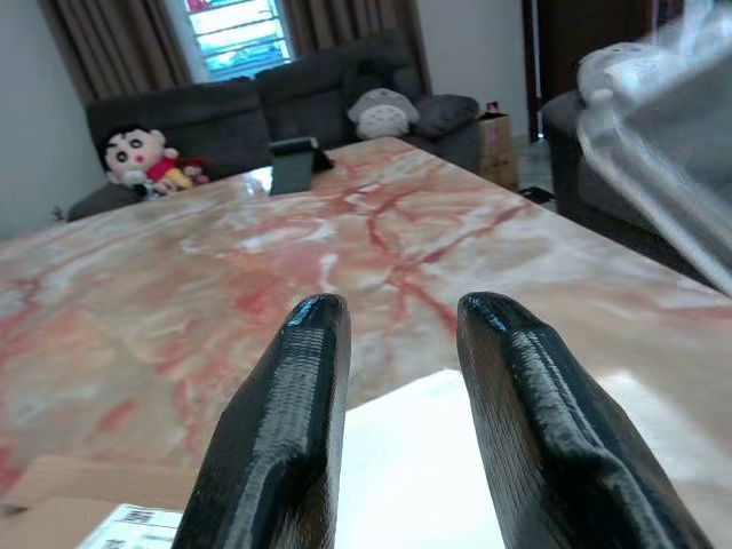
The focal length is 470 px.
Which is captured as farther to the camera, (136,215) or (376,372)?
(136,215)

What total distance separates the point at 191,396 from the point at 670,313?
28.8cm

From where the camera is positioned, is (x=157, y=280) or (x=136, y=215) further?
(x=136, y=215)

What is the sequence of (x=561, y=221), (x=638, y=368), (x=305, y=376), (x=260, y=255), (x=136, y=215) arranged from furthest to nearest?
(x=136, y=215) → (x=260, y=255) → (x=561, y=221) → (x=638, y=368) → (x=305, y=376)

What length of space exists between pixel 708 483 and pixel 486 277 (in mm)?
191

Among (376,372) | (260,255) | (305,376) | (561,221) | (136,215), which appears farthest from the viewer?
(136,215)

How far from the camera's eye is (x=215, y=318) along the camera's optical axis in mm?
375

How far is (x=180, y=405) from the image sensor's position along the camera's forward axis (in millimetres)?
284

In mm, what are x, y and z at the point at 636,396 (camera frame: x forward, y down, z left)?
(213, 57, -122)

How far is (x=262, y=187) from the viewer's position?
2.448 feet

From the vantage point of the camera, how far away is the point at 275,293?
392 mm

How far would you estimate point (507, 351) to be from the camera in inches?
2.81

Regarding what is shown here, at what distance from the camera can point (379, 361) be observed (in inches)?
10.98

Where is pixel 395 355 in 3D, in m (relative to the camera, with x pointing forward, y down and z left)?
(0.281, 0.050, -0.015)

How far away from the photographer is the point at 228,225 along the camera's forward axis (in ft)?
1.959

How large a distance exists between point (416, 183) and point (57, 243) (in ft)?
1.879

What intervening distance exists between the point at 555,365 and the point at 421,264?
316mm

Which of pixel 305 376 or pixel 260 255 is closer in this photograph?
pixel 305 376

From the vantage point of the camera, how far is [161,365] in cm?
32.9

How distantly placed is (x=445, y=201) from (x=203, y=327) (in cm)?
28.0

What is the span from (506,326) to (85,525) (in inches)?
8.69

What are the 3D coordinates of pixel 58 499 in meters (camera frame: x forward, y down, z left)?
(0.225, 0.110, 0.151)

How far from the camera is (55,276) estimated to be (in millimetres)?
577
